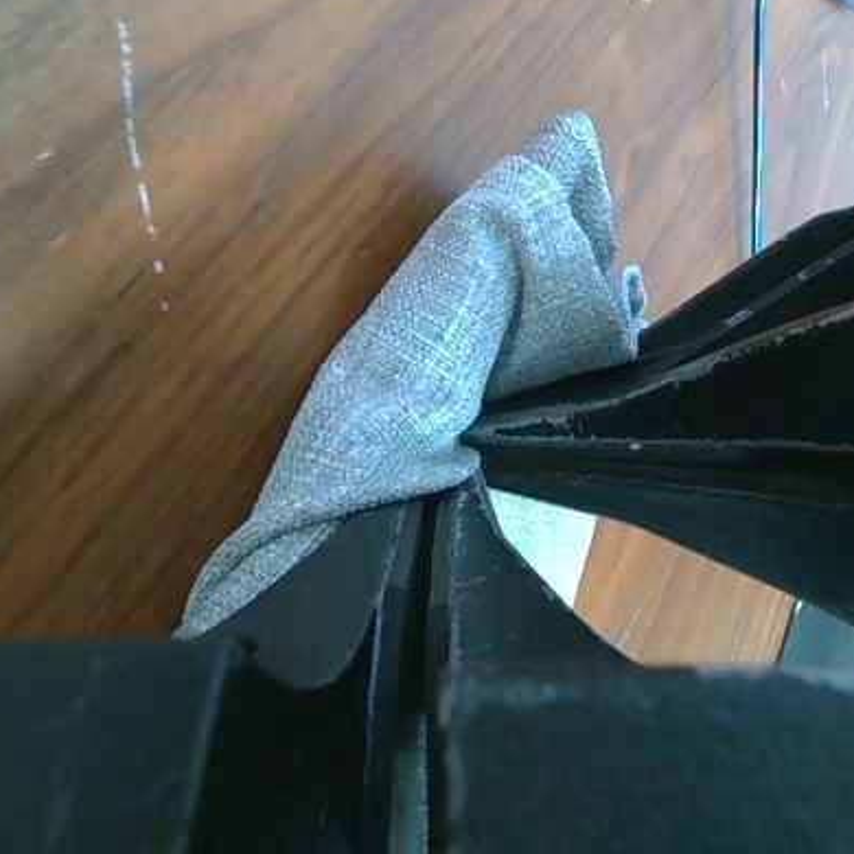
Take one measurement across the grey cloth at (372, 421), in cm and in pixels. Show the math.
Actual size ≈ 8.6 cm
Edges: (210, 558), (612, 220)
Size in pixels = sqrt((612 - 210)^2 + (558 - 220)^2) = 525 px
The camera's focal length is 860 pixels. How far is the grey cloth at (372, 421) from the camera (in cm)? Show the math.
Distance = focal length * actual size / size in pixels = 860 * 8.6 / 525 = 14.1 cm
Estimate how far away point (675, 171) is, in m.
0.25
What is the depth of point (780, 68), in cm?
32.6
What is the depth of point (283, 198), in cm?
13.2
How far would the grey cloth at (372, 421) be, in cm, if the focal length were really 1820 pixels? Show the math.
Distance = focal length * actual size / size in pixels = 1820 * 8.6 / 525 = 29.8 cm
